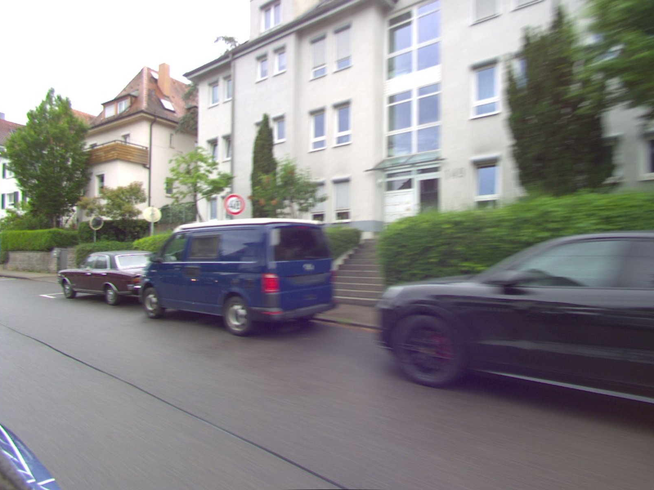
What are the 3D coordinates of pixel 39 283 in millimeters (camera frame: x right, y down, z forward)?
(-12485, 1621, 18004)

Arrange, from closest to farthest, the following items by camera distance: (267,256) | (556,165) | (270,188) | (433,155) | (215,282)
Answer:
(267,256) → (215,282) → (556,165) → (433,155) → (270,188)

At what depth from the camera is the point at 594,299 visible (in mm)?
3363

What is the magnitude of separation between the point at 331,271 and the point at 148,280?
13.6ft

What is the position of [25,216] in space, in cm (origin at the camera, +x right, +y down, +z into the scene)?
(-2212, -206, 3044)

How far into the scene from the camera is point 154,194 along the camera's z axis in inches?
1085

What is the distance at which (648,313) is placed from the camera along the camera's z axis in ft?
10.2

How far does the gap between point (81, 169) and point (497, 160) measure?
83.1ft

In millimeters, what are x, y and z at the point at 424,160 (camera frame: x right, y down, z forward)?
(3248, -2758, 13542)

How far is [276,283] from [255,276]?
380 millimetres

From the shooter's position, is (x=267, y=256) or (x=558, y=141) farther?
(x=558, y=141)

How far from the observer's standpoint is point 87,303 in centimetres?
1155

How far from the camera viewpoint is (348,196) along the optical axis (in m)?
14.9

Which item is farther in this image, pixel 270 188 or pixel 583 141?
pixel 270 188

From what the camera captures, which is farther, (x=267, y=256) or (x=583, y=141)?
(x=583, y=141)

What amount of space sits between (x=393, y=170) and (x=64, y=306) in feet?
35.7

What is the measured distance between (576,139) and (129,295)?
10.8 meters

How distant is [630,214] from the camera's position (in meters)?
6.18

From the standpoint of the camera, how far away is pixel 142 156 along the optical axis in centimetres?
2667

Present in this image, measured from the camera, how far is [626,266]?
134 inches

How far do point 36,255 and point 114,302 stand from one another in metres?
17.6

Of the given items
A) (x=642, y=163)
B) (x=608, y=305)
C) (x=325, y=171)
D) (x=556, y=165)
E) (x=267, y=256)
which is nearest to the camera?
(x=608, y=305)

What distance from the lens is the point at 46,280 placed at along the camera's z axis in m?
19.3
